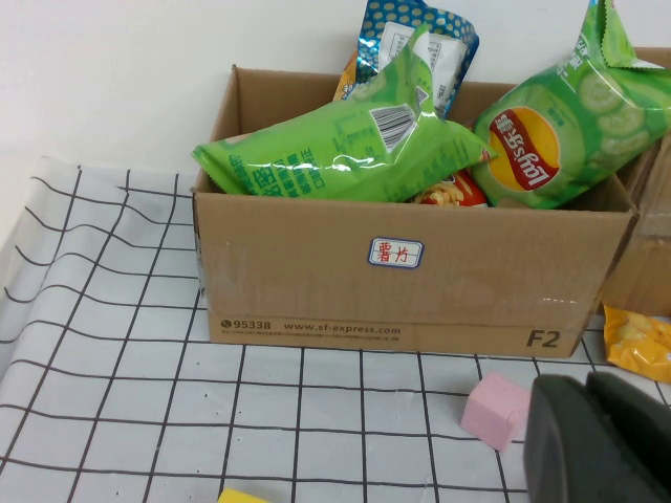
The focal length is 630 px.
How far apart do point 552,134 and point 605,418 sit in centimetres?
40.4

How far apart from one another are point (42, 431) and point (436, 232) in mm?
314

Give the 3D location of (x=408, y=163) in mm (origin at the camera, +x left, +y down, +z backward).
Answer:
(-53, -67, -441)

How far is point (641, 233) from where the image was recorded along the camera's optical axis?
507mm

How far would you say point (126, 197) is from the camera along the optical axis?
656mm

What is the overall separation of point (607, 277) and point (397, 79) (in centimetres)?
21.3

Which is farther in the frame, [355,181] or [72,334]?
[72,334]

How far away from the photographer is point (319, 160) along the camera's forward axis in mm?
443

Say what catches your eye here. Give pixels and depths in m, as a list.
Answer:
- pink cube [495, 411]: 0.448 m

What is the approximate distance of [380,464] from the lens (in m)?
0.448

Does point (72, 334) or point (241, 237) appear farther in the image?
point (72, 334)

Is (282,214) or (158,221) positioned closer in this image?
(282,214)

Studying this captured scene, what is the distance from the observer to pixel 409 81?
44.9 cm

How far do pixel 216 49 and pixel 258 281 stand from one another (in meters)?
0.251

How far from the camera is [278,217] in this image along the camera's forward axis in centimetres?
43.7

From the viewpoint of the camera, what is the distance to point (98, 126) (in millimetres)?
645

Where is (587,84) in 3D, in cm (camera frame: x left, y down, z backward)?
(-17.3, -11.9, -43.2)

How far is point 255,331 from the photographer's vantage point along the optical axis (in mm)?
517
